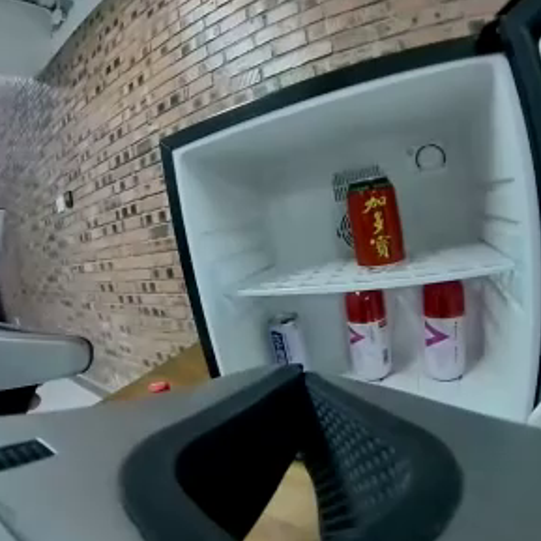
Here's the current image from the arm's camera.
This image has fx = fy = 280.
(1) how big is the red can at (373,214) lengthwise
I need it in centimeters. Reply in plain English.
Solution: That's around 10.3 centimetres.
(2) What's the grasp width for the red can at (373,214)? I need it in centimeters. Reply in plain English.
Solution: Best guess: 6.3 centimetres.
